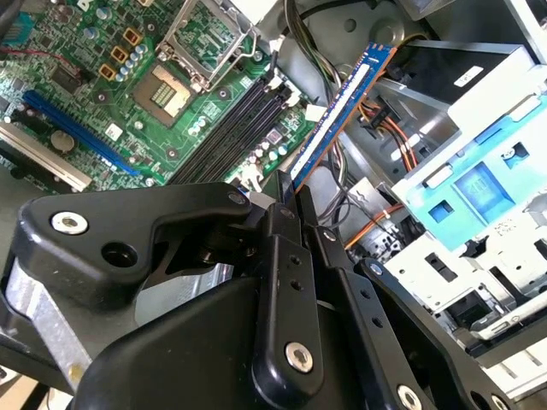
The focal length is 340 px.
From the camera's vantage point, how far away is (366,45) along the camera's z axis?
29.1 centimetres

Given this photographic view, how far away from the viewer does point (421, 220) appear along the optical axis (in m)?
0.183

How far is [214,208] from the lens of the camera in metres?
0.100

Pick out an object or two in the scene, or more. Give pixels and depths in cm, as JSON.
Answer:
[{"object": "ram", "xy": [341, 108], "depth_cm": 15.7}]

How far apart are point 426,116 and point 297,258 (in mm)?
165

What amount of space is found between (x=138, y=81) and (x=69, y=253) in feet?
0.864

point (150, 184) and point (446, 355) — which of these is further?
point (150, 184)

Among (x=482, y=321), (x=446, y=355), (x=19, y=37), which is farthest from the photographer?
(x=19, y=37)

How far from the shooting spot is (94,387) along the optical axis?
50 mm

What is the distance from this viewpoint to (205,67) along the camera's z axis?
11.24 inches

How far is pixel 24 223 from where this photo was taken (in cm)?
6.6

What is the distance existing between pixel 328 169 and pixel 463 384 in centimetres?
28.1

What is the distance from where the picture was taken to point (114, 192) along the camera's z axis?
0.281ft

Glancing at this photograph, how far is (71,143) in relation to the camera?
0.310 m

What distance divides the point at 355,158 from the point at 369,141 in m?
0.050

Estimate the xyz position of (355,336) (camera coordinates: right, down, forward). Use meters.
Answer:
(0.019, 0.031, 0.078)

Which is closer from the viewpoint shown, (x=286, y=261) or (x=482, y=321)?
(x=286, y=261)

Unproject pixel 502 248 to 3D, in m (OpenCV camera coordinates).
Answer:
(0.140, 0.027, 0.205)
